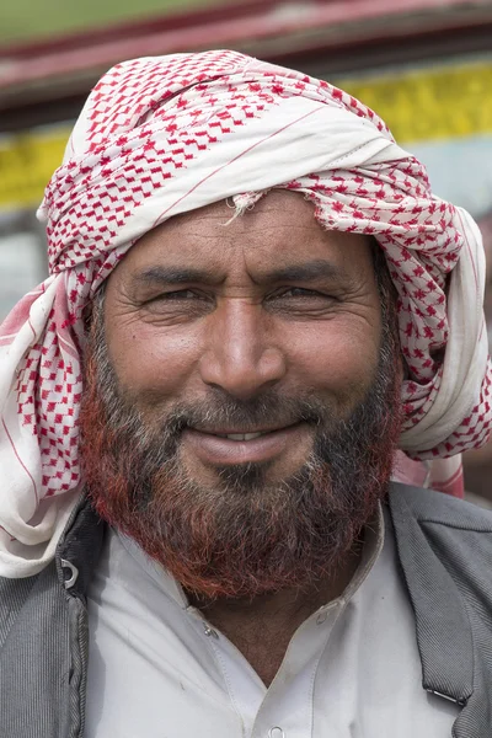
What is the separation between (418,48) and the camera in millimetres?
8070

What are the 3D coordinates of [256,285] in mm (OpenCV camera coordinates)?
(22, -177, 4199)

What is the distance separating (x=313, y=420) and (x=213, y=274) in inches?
15.3

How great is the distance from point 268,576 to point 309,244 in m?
0.74

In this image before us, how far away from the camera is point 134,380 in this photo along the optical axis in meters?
4.31

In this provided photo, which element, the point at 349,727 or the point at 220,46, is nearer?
the point at 349,727

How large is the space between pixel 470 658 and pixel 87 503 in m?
0.99

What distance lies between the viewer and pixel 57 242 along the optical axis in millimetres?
4609

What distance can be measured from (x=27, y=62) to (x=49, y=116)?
0.28 metres

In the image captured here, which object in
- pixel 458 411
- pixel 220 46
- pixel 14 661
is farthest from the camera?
pixel 220 46

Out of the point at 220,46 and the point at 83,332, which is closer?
the point at 83,332

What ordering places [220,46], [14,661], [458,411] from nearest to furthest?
[14,661], [458,411], [220,46]

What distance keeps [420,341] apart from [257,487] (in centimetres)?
90

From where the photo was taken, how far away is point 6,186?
361 inches

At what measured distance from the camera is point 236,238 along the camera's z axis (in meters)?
4.16

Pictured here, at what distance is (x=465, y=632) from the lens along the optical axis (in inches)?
176

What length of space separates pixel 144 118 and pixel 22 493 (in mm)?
884

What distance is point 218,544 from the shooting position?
13.9 ft

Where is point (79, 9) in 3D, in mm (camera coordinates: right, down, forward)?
(-770, -1663, 9117)

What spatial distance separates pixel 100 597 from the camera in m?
4.56

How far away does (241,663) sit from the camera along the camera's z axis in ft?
14.2

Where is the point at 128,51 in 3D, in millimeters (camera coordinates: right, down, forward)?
(-500, -1353, 8391)

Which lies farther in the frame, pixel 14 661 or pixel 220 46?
pixel 220 46
